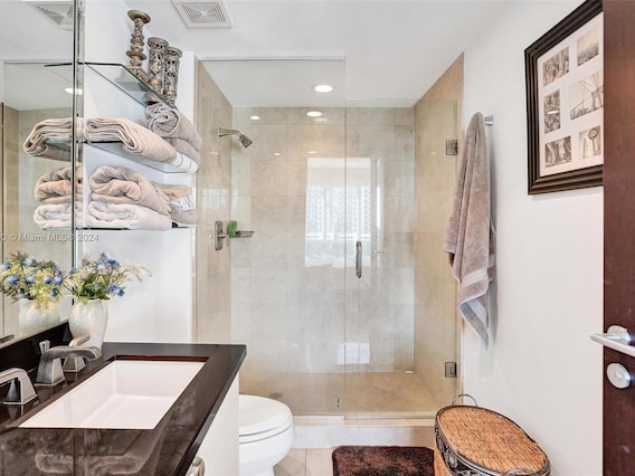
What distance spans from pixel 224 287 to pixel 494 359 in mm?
1754

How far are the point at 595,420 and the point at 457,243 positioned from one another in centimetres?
86

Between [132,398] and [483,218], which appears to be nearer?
[132,398]

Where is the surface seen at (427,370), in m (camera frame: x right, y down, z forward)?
(0.79, 0.95, 2.63)

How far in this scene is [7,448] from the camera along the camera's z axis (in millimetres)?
718

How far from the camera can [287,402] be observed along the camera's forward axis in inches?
99.1

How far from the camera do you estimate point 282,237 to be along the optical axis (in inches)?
108

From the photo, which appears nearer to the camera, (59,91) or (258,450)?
(59,91)

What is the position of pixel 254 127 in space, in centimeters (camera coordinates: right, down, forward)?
(-46, -80, 265)

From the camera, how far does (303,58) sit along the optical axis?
2185mm

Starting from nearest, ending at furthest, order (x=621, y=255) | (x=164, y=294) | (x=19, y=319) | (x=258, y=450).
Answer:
(x=621, y=255) < (x=19, y=319) < (x=258, y=450) < (x=164, y=294)

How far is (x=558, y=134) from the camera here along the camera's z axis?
4.26ft

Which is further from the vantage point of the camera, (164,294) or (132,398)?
(164,294)

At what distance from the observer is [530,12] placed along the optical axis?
1475 mm

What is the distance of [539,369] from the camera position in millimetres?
1437

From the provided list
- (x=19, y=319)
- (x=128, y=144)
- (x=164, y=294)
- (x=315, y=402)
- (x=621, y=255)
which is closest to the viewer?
(x=621, y=255)

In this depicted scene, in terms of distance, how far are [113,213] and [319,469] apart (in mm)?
1662

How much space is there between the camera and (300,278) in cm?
279

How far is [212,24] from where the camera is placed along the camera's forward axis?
1789mm

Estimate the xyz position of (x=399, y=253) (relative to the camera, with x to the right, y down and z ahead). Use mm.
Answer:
(628, 116, 2817)

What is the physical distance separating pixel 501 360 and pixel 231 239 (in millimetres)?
1875

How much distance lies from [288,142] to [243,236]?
77cm

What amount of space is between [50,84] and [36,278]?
0.65 metres
